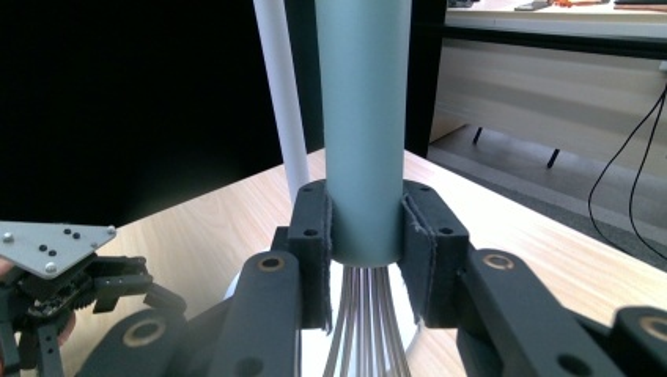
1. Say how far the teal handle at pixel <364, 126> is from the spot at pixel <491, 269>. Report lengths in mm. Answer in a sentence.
The real-world distance between the teal handle at pixel <364, 126> and the spot at pixel <491, 269> is approximately 44 mm.
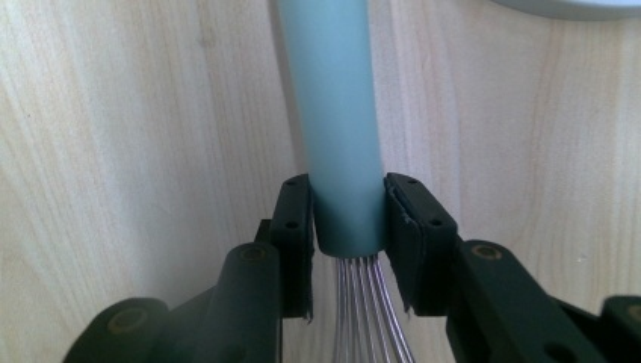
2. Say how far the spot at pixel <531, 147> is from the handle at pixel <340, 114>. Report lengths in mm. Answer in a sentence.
The real-world distance between the spot at pixel <531, 147> and the handle at pixel <340, 114> is approximately 79 mm.
